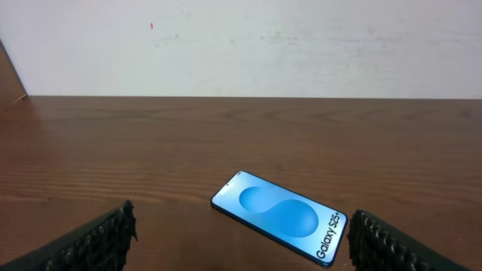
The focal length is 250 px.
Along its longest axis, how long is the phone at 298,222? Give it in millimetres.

155 mm

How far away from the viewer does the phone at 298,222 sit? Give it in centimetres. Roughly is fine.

28 cm

